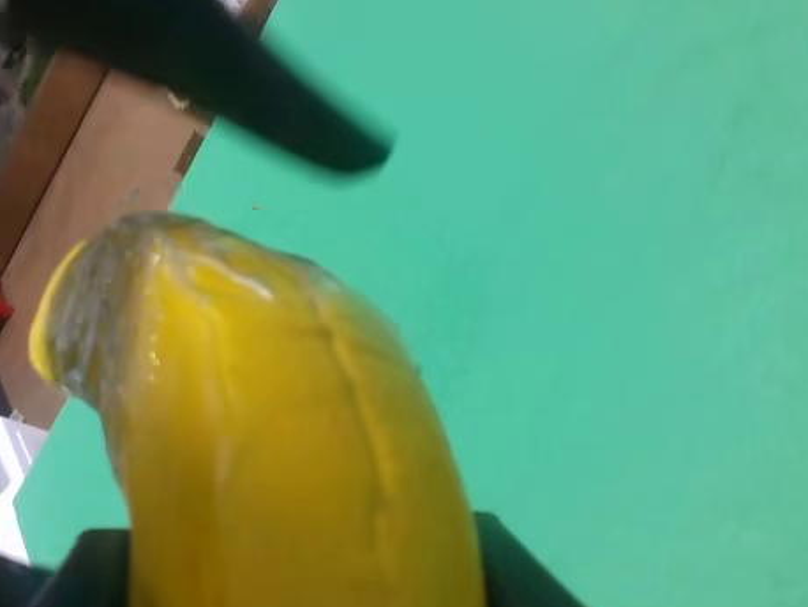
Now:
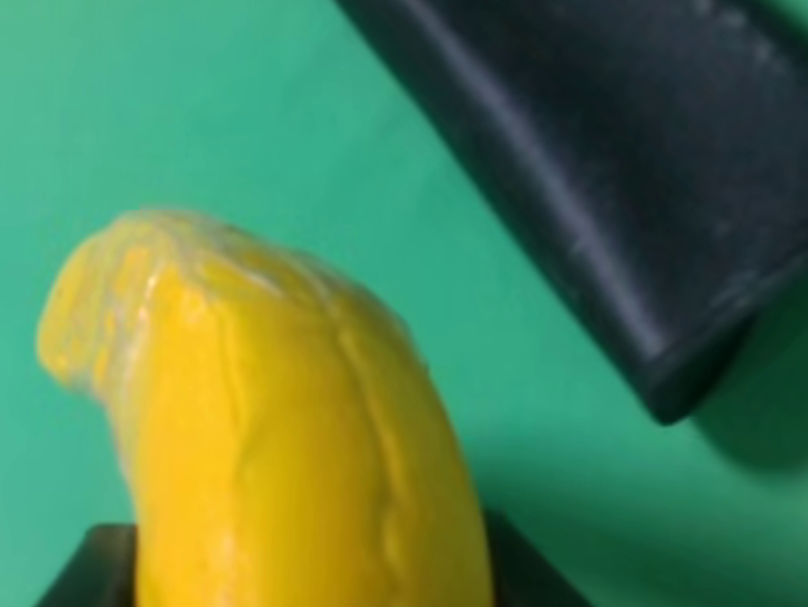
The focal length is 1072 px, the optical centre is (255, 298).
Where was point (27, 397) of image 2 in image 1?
[500, 435]
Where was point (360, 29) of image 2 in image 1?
out of view
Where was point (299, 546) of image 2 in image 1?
moved
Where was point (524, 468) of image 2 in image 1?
out of view
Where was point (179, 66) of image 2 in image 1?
[732, 121]
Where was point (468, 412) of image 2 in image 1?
out of view
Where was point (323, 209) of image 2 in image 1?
out of view
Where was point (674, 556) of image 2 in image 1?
out of view
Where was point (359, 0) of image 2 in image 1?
out of view
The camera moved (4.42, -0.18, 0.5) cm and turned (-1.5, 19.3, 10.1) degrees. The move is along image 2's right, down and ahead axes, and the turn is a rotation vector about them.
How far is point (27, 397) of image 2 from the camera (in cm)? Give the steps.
Match in image 1: (500, 435)
Lens distortion: small
With the camera's turn undone = (500, 435) rotated by (1.5, -19.3, -10.1) degrees = (153, 391)
Parallax in x = 153 − 27 = 126 px
Pixels from centre = 153 − 255 = -102 px
Depth = (focal length × move right − pixels from centre × move ahead) / parallax = (1072 × 4.42 − (-102) × 0.5) / 126 = (4738.24 − (-51)) / 126 = 4789.24 / 126 = 38.0 cm
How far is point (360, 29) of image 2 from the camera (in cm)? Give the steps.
Match in image 1: out of view, so can't triangulate
Depth by eye ≈ 27.9 cm
